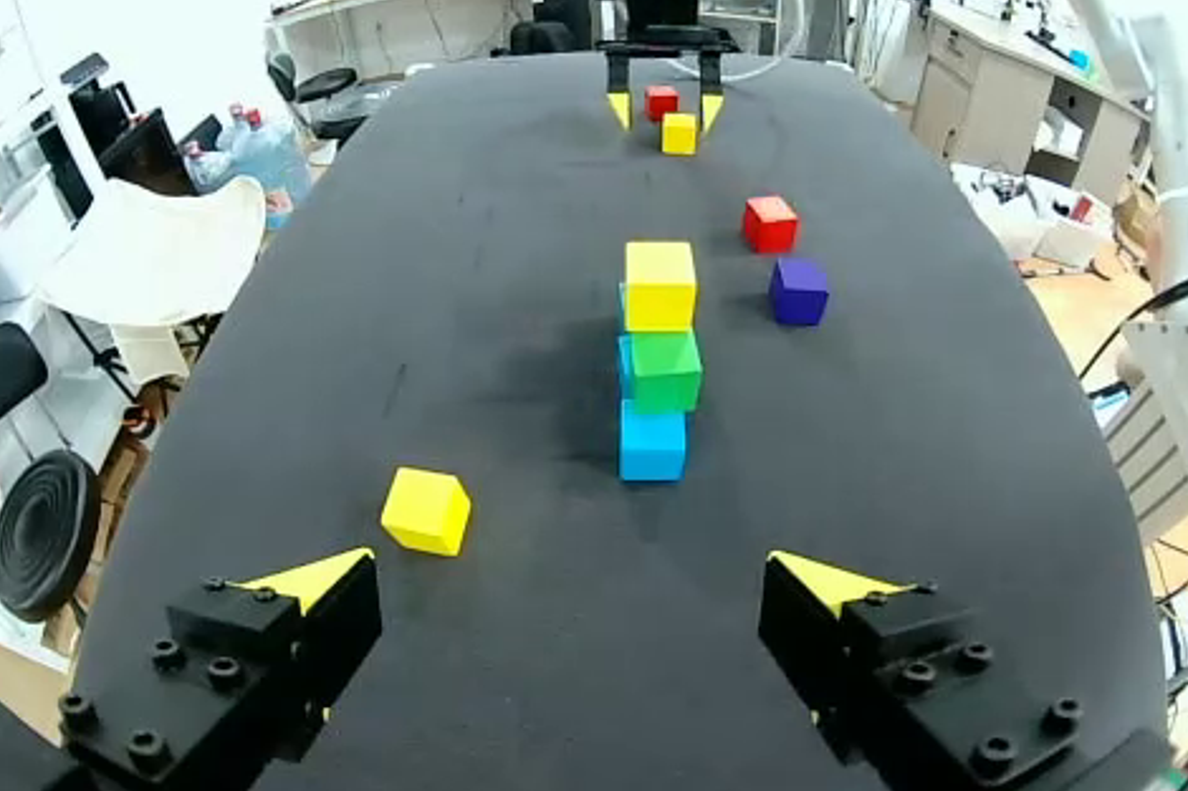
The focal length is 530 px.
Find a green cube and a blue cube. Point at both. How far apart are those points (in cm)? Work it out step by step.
Green cube: pixel (663, 355), depth ≈ 23.8 cm
Blue cube: pixel (653, 435), depth ≈ 24.6 cm
Difference in the image plane ≈ 3.8 cm
Depth difference = 24.6 - 23.8 = 0.8 cm
Distance = √(difference in the image plane² + depth difference²) = √(3.8² + 0.8²) = 3.9 cm
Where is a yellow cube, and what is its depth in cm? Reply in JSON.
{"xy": [428, 504], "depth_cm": 23.2}
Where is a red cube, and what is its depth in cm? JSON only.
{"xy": [772, 221], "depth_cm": 35.1}
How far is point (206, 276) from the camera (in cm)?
103.7
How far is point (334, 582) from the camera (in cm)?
8.7
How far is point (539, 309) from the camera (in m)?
0.350
